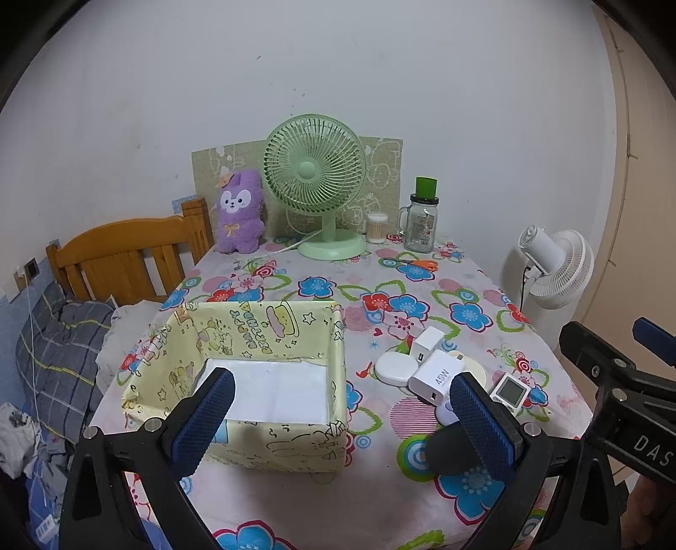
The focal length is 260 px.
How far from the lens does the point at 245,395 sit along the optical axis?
276 millimetres

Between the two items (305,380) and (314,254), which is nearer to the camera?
(305,380)

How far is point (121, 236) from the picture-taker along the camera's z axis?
0.630 meters

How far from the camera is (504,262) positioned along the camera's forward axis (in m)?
0.820

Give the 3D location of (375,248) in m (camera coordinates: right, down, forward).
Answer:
(0.088, -0.118, 0.646)

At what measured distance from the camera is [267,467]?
19.0 centimetres

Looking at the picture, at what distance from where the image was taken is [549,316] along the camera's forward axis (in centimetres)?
99.2

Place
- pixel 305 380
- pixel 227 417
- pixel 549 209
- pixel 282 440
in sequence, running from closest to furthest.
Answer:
pixel 282 440
pixel 227 417
pixel 305 380
pixel 549 209

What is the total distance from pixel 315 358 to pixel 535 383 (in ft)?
1.022

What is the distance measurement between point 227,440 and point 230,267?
1.597ft

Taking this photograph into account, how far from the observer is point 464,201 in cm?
70.0

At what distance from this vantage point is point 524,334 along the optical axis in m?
0.362

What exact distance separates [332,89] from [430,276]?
0.537m

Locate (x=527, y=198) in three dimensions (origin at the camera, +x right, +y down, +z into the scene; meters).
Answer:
(0.648, -0.339, 0.687)

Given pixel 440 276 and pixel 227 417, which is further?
pixel 440 276

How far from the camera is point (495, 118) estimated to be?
0.548 metres

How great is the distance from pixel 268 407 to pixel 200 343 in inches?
4.87

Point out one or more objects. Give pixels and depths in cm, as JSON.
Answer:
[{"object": "wooden headboard", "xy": [126, 250], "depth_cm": 65.8}, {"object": "yellow cartoon-print box", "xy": [270, 338], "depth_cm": 29.6}]
